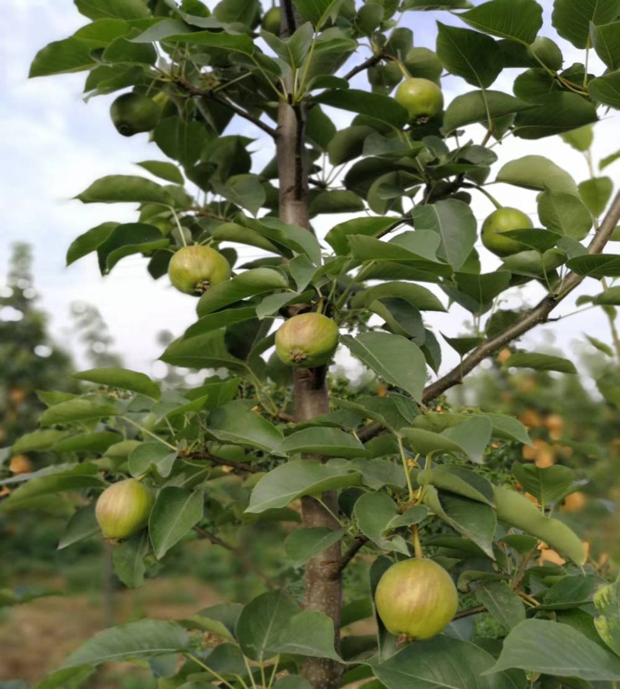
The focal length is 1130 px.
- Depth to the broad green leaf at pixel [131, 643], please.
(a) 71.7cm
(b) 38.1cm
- a
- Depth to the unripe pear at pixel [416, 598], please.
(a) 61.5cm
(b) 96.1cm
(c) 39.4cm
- a
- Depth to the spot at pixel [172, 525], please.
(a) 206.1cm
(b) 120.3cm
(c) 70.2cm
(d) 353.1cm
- c
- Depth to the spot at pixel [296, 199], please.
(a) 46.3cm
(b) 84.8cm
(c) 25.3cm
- b
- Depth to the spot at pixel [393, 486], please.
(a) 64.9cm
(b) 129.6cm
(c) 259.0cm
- a
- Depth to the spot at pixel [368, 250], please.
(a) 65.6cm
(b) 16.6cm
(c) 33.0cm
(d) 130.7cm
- a
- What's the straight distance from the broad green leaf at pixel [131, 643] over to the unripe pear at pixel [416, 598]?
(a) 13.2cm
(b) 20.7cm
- b
